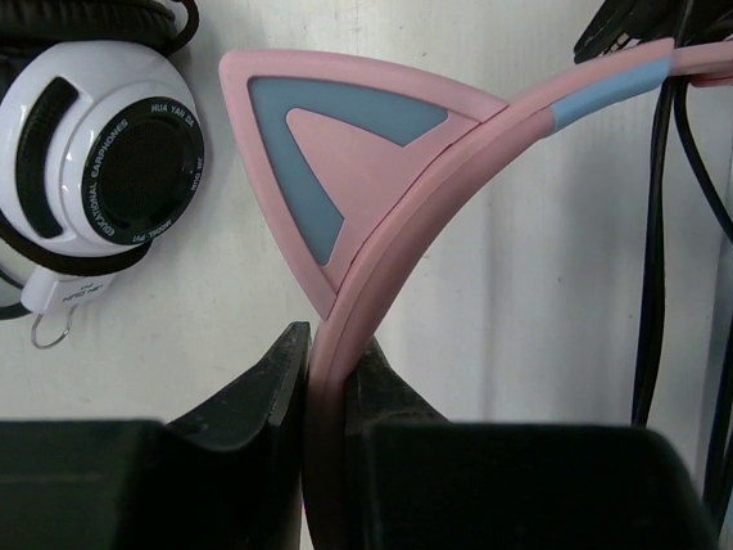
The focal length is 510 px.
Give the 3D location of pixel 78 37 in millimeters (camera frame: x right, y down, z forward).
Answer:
(-106, -88, 183)

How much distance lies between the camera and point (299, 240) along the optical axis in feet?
0.326

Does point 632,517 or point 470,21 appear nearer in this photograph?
point 632,517

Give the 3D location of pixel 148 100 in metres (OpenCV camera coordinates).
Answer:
(-0.086, -0.068, 0.195)

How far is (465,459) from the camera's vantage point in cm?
3.3

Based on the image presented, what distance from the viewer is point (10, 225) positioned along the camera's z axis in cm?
19.8

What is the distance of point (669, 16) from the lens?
0.118 m

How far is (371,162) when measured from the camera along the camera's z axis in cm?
9.6

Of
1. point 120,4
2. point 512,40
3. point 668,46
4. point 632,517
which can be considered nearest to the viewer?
point 632,517

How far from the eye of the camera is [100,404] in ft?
1.014

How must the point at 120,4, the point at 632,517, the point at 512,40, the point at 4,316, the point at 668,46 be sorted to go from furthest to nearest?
the point at 4,316 > the point at 512,40 > the point at 120,4 > the point at 668,46 > the point at 632,517

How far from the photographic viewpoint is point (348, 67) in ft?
0.299

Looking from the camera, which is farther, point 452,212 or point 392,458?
point 452,212

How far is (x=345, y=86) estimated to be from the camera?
93mm

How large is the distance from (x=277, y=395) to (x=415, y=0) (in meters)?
0.207

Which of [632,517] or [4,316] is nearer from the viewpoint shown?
[632,517]

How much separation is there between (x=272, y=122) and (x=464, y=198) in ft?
0.129

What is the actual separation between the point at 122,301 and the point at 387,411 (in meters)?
0.253

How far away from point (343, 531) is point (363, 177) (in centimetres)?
7.4

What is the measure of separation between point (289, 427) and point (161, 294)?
22.2 centimetres

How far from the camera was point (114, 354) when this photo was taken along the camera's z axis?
0.982 ft

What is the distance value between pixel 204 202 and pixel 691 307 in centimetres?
24.9

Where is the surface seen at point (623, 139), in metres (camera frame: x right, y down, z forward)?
(0.116, -0.061, 0.231)
